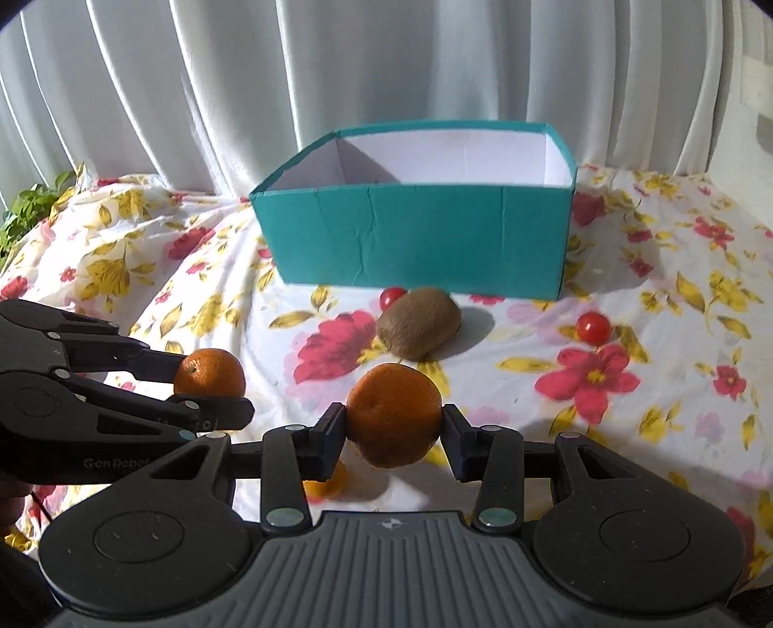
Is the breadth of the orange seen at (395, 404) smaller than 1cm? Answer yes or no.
no
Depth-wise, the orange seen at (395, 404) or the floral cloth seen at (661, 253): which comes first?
The orange, it seems.
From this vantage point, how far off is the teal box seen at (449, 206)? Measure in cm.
26.2cm.
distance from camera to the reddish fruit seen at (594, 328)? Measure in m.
0.247m, roughly.
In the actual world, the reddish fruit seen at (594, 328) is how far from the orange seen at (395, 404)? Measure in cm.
My estimate is 19.9cm.
